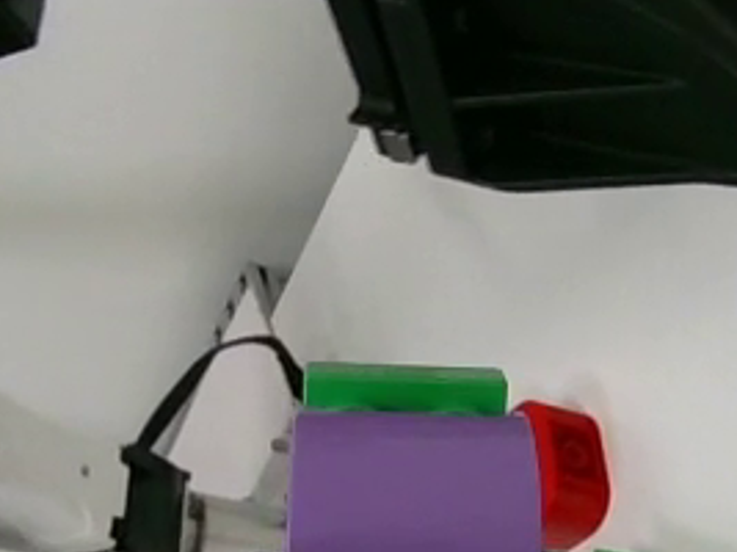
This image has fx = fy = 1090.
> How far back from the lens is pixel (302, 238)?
Roughly 39.9 inches.
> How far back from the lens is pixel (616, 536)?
Roughly 18.3 inches.
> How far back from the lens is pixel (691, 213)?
Roughly 19.1 inches.
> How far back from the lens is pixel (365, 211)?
Roughly 31.8 inches.
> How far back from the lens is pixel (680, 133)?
Roughly 8.6 inches.
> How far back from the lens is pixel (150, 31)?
Roughly 34.9 inches.
